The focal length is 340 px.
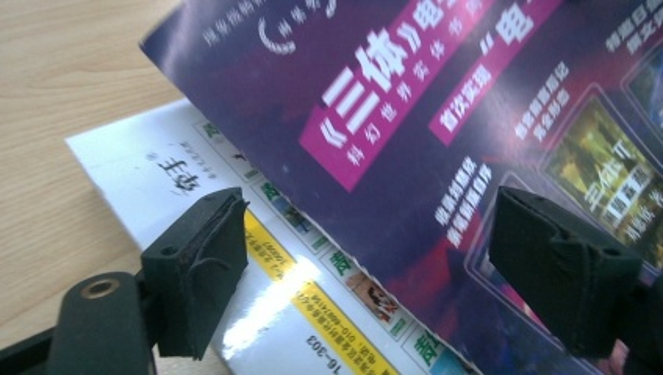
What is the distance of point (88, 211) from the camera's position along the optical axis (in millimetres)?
130

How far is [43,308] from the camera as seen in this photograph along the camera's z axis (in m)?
0.110

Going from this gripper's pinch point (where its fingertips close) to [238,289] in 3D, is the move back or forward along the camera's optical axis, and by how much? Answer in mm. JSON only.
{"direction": "back", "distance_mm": 21}

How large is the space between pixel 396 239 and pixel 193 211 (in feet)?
0.210

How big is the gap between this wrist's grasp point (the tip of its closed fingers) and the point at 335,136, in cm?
2.6

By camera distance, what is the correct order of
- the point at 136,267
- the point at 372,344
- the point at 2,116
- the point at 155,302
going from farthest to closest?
1. the point at 2,116
2. the point at 136,267
3. the point at 372,344
4. the point at 155,302

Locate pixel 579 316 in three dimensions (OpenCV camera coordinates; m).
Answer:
(0.048, 0.025, 0.065)

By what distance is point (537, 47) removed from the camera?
13.3cm

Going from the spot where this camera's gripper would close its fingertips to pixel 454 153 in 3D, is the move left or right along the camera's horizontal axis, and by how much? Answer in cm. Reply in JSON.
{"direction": "right", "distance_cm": 3.4}

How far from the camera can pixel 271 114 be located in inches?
4.49

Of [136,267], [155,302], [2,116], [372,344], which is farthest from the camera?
[2,116]

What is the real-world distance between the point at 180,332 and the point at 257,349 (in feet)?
0.113

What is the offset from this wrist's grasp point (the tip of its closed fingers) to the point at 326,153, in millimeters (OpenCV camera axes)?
(-12, -19, 1)

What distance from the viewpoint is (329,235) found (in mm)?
109

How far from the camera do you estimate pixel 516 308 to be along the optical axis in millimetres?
95

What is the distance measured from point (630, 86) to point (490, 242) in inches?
4.46

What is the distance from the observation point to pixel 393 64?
0.392ft

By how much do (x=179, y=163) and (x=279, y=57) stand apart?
0.051m

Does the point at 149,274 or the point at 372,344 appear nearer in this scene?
the point at 149,274

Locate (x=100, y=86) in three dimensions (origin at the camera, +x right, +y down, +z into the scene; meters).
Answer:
(-0.113, -0.050, 0.165)

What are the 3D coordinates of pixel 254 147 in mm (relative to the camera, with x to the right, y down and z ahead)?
(-26, -13, 113)

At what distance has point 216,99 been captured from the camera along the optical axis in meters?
0.113

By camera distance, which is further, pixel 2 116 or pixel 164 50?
pixel 2 116

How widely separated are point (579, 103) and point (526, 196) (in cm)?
8.4

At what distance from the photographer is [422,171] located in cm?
11.8

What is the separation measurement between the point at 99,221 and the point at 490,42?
163mm

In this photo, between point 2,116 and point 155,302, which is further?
point 2,116
